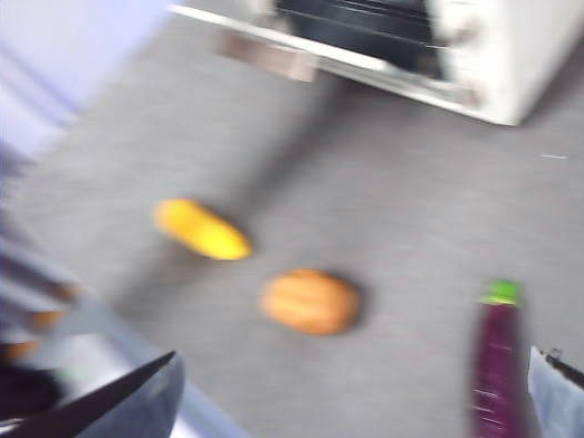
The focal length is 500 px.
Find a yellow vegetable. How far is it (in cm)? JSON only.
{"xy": [184, 220], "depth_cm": 59.9}
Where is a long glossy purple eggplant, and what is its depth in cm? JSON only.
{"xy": [497, 429], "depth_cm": 39.6}
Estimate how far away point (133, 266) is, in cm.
64.4
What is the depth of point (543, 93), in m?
0.551
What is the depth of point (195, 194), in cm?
66.1
